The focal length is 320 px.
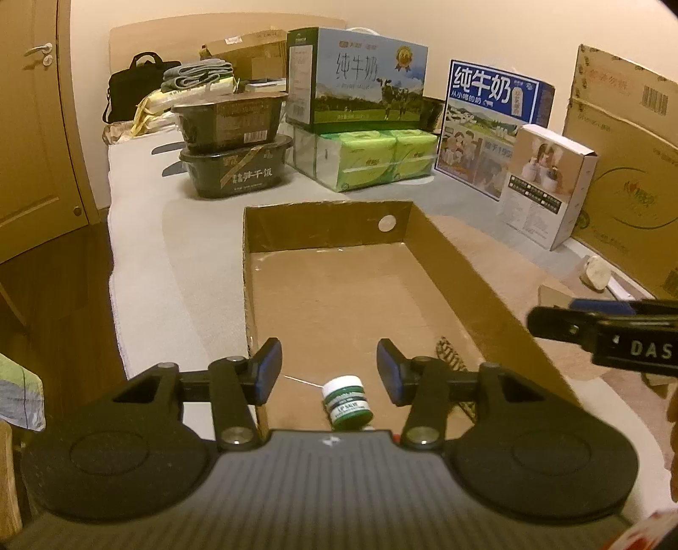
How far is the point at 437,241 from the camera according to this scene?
1.138 ft

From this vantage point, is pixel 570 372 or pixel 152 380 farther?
pixel 570 372

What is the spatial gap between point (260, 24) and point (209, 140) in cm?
129.5

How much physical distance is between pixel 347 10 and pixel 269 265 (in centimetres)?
189.8

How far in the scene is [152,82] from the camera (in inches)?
40.33

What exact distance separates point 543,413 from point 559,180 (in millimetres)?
498

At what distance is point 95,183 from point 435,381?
1.755 m

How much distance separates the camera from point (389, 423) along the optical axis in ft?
0.723

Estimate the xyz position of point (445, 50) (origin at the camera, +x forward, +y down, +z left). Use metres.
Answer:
(1.137, -1.002, -0.531)

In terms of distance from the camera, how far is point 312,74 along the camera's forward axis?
18.44 inches

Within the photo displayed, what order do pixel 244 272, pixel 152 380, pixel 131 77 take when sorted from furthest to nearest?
pixel 131 77 > pixel 244 272 > pixel 152 380

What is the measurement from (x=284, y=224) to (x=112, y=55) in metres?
1.404

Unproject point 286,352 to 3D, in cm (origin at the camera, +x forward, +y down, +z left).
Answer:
(26.9, 7.5, 3.9)

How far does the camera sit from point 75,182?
1.165m

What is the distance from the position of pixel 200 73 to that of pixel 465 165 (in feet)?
3.041

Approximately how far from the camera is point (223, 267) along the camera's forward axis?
36.7cm

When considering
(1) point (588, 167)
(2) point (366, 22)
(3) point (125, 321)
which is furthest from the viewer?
(2) point (366, 22)

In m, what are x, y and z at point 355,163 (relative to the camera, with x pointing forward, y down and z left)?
(0.531, -0.181, -0.043)

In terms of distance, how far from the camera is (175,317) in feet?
0.978

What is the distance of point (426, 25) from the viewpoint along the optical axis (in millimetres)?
1156

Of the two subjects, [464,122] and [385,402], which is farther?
[464,122]

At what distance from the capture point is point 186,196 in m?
0.520
